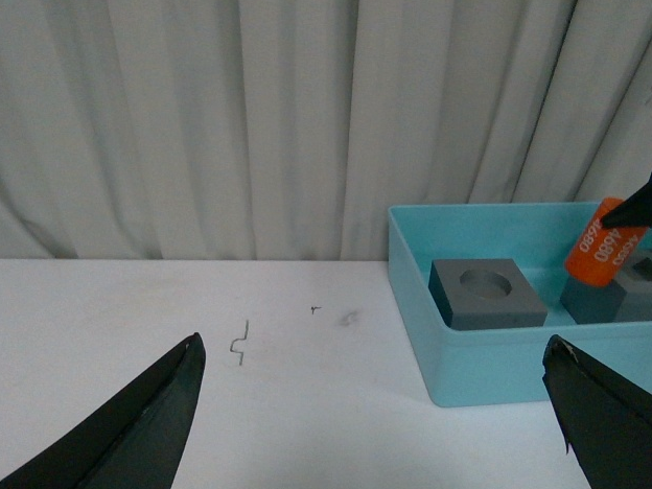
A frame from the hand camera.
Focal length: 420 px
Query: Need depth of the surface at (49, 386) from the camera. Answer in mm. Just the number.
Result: 409
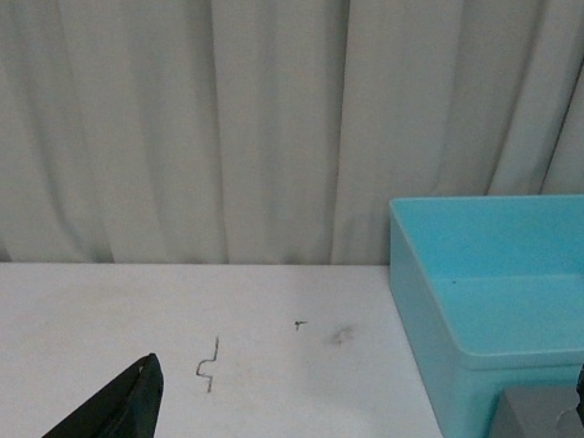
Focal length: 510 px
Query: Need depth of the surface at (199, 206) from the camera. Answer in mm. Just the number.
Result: 569
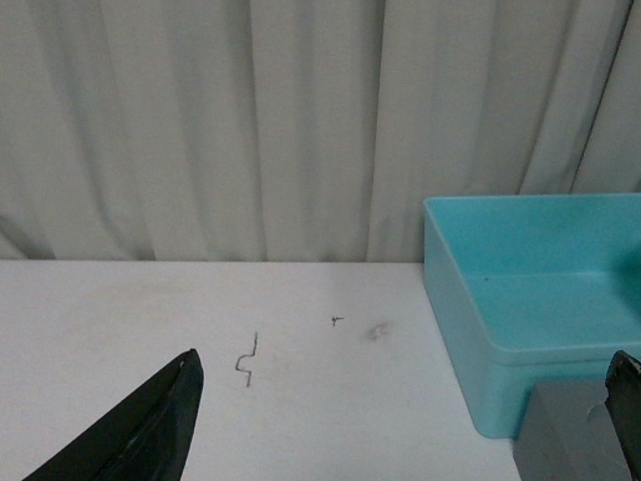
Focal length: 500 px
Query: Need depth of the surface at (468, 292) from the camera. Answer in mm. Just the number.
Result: 380
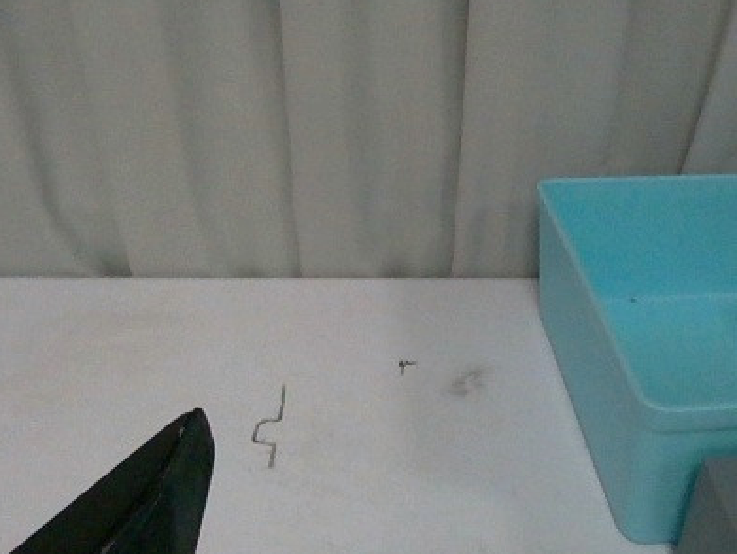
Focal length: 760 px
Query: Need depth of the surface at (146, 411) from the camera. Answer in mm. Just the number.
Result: 491
